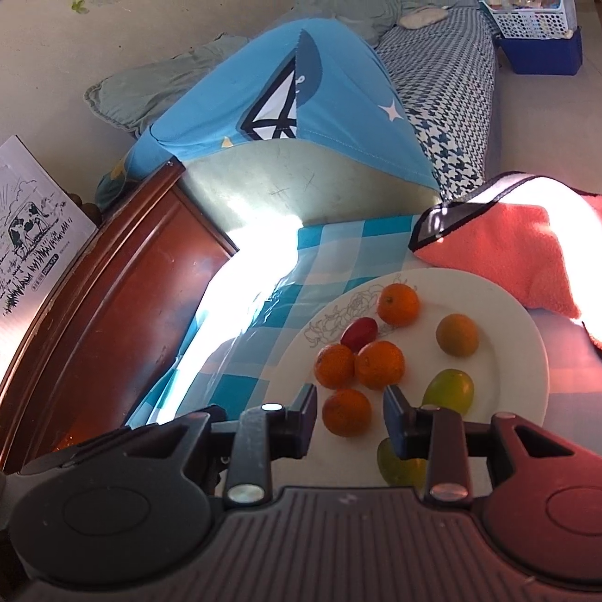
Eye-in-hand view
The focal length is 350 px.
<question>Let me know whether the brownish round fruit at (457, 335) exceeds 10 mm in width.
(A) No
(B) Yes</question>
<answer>B</answer>
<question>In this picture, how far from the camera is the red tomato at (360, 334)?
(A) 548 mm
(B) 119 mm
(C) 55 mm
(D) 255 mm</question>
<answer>D</answer>
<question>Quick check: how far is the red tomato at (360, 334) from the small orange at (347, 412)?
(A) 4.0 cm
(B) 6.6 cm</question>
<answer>B</answer>
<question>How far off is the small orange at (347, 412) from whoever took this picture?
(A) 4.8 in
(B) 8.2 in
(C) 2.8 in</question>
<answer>B</answer>
